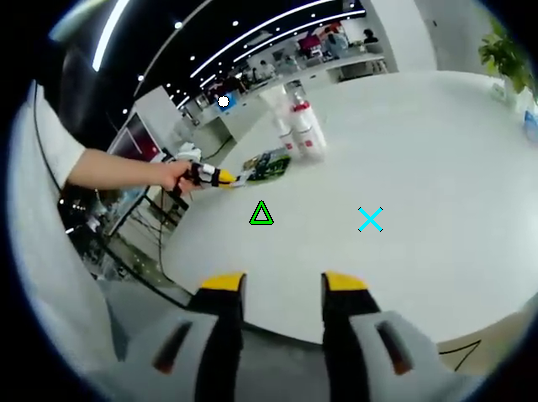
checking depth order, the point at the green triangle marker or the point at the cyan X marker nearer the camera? The point at the cyan X marker
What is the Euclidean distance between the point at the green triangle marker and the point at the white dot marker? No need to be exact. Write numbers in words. Three hundred seven centimetres
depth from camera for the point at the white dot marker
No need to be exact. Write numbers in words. Two hundred sixty-nine centimetres
